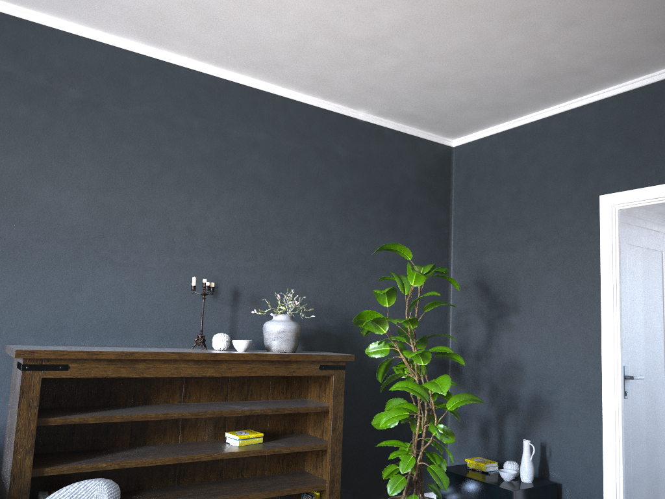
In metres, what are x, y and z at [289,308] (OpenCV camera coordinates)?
(-0.30, 0.34, 3.97)

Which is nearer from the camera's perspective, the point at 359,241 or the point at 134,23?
the point at 134,23

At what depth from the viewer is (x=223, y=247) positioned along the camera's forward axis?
3.73m

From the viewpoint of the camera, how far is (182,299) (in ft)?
11.7

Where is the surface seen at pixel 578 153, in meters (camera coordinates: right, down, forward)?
(1.71, -0.73, 4.00)

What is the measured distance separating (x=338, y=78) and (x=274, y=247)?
4.00 feet

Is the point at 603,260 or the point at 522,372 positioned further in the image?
the point at 522,372

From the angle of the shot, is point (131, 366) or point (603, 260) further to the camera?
point (603, 260)

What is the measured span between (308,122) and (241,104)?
53 cm

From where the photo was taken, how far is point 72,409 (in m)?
3.06

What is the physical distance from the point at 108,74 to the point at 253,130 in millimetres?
967

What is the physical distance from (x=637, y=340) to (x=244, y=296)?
2655 mm

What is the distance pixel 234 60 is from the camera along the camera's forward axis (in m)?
3.67

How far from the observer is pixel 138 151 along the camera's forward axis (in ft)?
11.4

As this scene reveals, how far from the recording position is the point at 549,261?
4097mm

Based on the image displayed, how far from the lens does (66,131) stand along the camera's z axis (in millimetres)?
3254

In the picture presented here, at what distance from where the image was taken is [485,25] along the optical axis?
3129mm

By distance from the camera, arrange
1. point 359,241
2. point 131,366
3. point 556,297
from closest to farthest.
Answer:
point 131,366 < point 556,297 < point 359,241

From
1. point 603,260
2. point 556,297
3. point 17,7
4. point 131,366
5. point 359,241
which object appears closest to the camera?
point 131,366

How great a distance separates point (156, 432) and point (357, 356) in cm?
155

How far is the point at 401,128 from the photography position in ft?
15.4

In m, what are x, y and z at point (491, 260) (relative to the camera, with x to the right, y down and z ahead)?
(1.25, 0.02, 4.54)

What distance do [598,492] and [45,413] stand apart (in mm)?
3272
